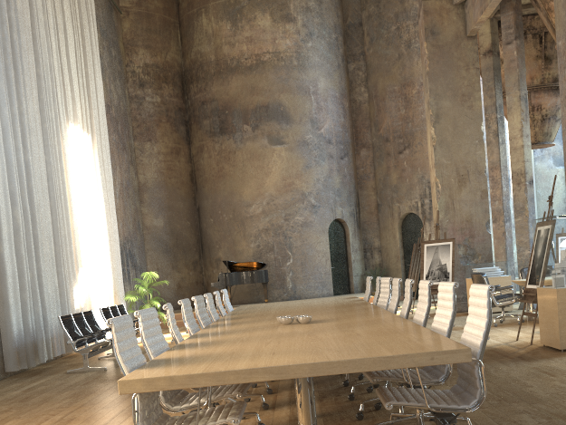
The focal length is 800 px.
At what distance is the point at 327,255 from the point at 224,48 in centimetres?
657

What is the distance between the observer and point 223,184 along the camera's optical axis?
2382 cm

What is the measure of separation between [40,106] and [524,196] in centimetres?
921

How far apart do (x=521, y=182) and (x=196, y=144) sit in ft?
38.2

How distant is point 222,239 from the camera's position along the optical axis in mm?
23857

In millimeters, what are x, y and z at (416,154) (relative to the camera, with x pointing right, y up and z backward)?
(3929, 1692, -23711)

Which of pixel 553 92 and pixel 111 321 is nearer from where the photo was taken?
pixel 111 321

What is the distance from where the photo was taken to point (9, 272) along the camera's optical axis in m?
11.9

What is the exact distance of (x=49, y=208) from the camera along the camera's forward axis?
14203 millimetres

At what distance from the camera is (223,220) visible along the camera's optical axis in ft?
78.2

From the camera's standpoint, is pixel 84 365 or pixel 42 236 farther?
pixel 42 236

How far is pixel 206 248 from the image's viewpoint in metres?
24.6

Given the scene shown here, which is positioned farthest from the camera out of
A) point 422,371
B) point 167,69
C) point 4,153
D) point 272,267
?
point 167,69

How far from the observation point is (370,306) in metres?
7.80

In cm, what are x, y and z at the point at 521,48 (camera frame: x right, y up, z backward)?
(473, 323, -1611)

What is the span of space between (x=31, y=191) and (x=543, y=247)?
4094cm

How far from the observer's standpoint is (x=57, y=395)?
29.8 feet

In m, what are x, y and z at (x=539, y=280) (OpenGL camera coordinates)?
(15.61, -4.06, -47.49)

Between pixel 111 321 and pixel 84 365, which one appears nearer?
pixel 111 321

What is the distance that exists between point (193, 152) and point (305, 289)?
5.58m

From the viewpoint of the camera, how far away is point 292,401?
706 centimetres

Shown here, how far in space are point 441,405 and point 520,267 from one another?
41.5 feet

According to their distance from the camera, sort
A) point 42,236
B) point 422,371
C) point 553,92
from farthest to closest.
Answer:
point 553,92 > point 42,236 > point 422,371
